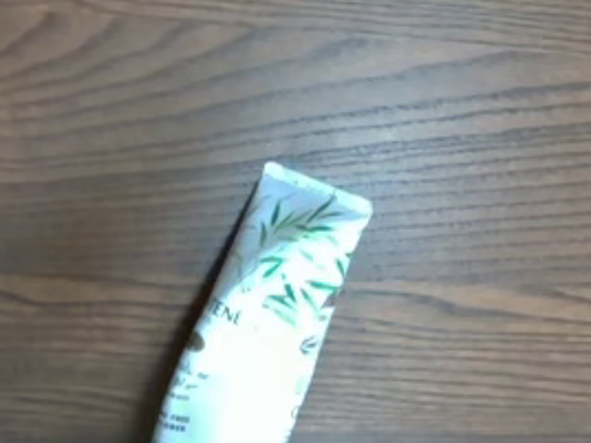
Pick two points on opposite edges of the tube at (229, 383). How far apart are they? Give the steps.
Actual size ~ 5.3 cm
Edge pixels: (180, 365), (297, 408)
Size in pixels = sqrt((297 - 180)**2 + (408 - 365)**2) = 125 px
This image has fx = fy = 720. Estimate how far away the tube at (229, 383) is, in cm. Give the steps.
Distance = focal length * actual size / size in pixels = 720 * 5.3 / 125 = 30.5 cm
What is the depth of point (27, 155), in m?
0.324
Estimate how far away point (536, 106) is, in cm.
36.5
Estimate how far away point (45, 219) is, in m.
0.324
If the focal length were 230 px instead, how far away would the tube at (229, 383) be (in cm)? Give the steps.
Distance = focal length * actual size / size in pixels = 230 * 5.3 / 125 = 9.8 cm
